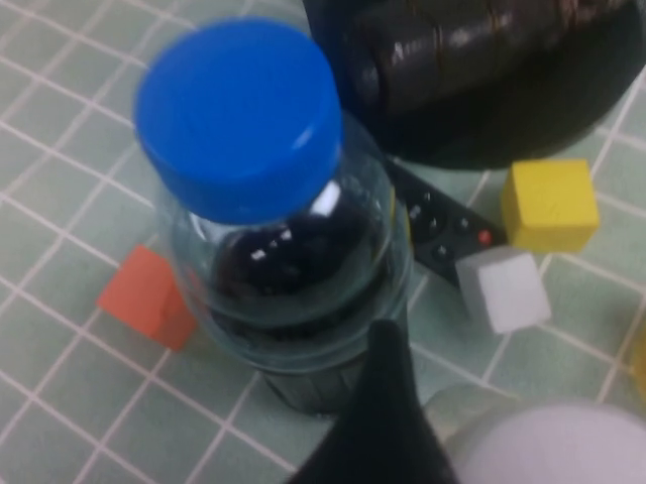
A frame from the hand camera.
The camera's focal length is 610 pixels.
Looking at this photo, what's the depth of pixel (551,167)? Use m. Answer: 0.308 m
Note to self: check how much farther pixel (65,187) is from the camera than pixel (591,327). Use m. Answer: 0.085 m
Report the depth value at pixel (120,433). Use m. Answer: 0.326 m
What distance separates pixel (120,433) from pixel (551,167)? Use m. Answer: 0.261 m
